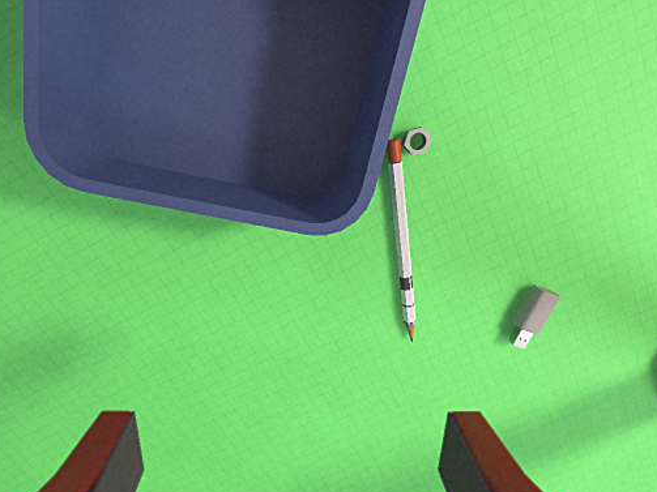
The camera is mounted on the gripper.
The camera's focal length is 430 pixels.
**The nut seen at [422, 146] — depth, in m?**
0.232 m, roughly.

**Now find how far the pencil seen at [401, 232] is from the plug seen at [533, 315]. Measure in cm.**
About 9.7 cm.

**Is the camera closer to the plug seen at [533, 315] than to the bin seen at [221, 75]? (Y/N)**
N

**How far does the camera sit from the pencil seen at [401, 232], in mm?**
243 mm.

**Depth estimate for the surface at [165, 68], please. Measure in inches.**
8.2 in from the camera.

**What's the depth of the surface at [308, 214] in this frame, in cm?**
19.7 cm.

